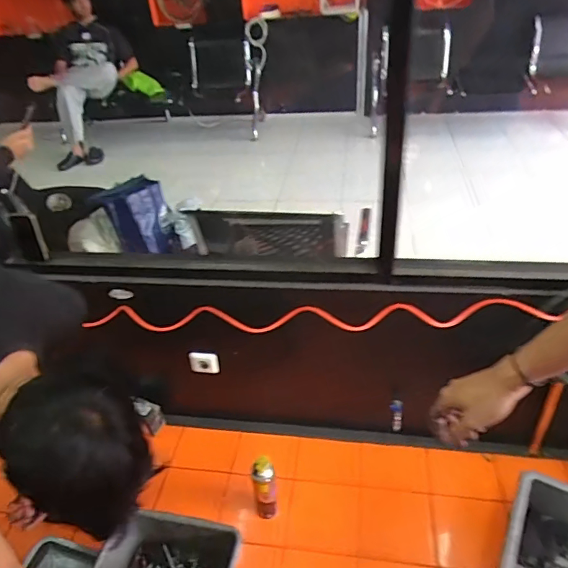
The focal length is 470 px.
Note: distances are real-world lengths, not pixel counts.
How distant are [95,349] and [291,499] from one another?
2.296ft

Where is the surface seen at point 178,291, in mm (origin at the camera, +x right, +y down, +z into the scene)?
(-288, 20, 1293)

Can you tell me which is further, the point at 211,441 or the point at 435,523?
the point at 211,441

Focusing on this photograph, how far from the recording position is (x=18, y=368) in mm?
727

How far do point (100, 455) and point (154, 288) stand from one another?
68.0cm

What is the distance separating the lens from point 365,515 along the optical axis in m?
1.317

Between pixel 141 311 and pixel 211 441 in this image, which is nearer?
pixel 141 311

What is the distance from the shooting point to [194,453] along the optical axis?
4.814 ft

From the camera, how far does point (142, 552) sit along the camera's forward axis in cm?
125.6

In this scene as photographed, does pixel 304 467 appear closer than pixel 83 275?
No

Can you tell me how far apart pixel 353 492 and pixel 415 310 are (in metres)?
0.611

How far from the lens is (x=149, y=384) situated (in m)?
1.448

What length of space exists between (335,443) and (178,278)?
70.8 centimetres

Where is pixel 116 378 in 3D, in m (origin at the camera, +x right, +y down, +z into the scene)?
(-0.495, 0.279, 1.392)

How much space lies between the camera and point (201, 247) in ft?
5.287

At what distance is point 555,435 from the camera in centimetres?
136.6

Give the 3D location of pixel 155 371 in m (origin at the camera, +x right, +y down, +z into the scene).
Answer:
(-0.386, 0.263, 1.421)

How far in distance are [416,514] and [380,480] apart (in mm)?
131

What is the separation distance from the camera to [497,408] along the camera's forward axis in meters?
0.578

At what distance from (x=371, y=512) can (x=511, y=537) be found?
378 millimetres

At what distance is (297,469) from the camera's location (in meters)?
1.423
